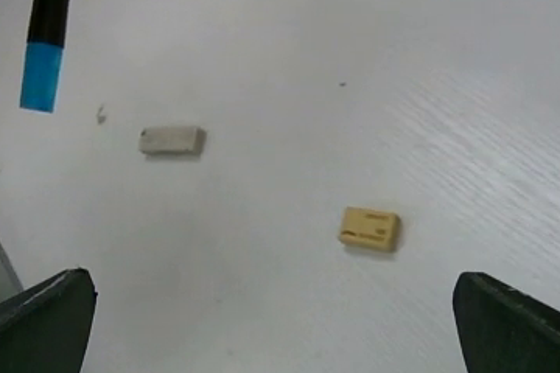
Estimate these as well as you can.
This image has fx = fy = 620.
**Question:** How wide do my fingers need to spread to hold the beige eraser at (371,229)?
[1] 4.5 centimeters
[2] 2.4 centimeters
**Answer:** 2

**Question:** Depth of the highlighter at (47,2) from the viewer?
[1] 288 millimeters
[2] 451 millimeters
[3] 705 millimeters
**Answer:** 1

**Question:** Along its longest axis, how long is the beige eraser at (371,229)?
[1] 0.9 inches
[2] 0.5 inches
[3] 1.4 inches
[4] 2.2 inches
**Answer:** 3

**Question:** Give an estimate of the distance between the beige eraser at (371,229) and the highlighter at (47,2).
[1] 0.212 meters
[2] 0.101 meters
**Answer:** 1

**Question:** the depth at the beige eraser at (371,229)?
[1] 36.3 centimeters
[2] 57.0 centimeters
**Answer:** 1

